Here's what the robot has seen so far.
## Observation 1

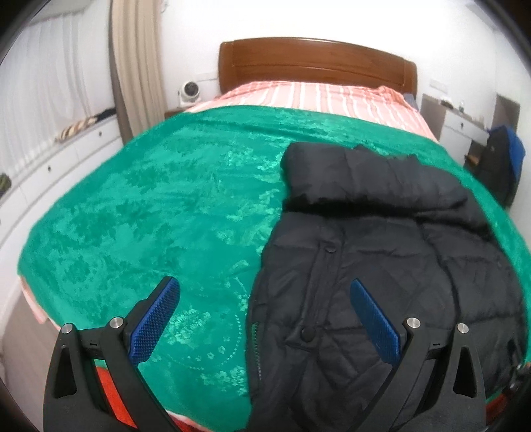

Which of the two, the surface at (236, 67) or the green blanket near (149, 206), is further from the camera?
surface at (236, 67)

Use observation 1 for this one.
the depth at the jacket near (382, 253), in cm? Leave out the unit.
21.9

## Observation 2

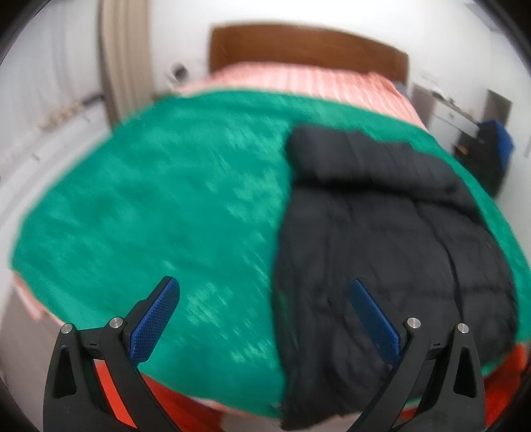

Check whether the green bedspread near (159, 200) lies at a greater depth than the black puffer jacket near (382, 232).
Yes.

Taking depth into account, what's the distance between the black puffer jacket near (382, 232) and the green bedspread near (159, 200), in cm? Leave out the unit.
32.8

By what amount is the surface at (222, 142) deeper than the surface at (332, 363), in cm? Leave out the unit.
30.4

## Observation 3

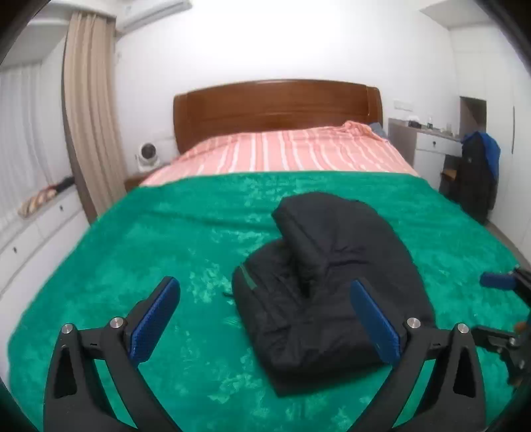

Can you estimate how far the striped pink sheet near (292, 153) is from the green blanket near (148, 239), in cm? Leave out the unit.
92.2

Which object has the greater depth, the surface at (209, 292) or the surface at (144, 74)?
surface at (144, 74)

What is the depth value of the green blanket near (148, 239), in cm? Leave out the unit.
49.0

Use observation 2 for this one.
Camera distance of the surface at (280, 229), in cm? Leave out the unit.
24.6

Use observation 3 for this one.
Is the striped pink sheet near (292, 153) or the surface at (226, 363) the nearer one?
surface at (226, 363)

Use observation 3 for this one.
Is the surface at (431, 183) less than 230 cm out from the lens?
Yes.

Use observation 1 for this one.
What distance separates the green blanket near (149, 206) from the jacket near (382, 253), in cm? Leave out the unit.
37.6

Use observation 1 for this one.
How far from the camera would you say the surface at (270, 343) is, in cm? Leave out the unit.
14.5

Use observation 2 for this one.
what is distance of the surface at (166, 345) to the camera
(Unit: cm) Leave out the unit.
15.3

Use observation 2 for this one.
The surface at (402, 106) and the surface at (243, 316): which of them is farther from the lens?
surface at (402, 106)

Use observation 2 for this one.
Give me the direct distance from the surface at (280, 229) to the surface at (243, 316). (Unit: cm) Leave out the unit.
11.2

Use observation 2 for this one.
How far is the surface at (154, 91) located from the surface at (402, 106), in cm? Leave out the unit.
217.3

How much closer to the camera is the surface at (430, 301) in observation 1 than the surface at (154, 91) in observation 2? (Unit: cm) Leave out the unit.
136.8

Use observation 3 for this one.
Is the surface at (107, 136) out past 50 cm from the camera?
Yes.

